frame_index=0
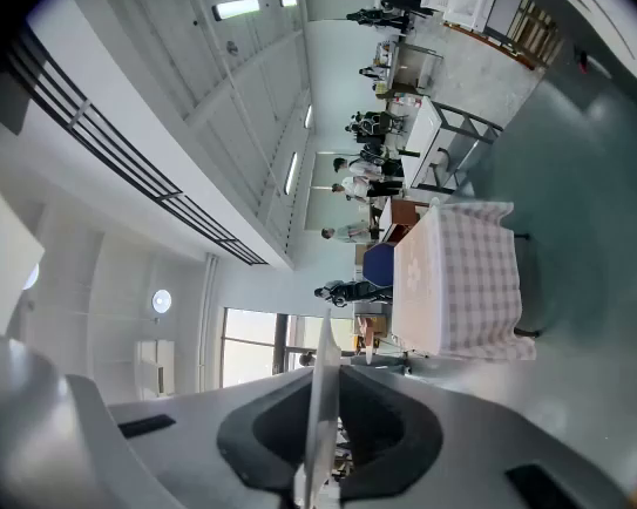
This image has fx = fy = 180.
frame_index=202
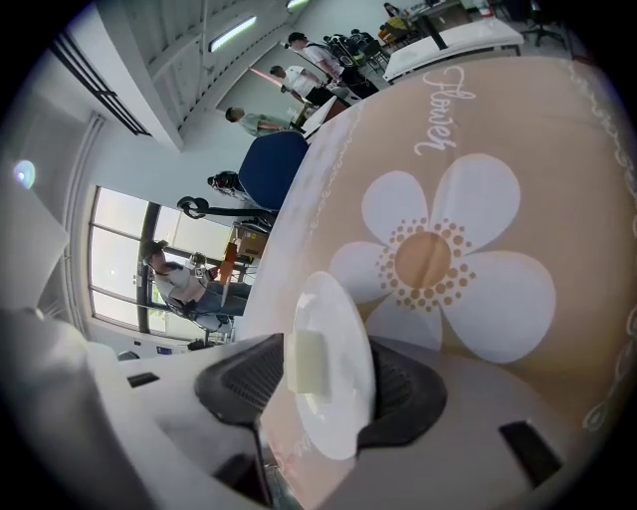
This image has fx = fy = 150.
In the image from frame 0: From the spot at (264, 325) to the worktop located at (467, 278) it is 4.83 meters.
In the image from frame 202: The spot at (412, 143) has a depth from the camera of 0.11 meters.
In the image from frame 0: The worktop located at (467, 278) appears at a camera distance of 0.54 meters.
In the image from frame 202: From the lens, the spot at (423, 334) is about 0.08 meters away.
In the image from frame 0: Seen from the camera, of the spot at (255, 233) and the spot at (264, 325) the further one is the spot at (264, 325).
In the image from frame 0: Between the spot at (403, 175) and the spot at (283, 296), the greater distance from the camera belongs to the spot at (283, 296).
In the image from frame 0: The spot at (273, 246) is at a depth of 3.31 meters.
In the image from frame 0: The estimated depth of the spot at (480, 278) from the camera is 0.54 meters.
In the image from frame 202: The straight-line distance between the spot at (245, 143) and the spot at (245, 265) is 2.75 meters.
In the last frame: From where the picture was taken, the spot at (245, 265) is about 3.36 meters away.
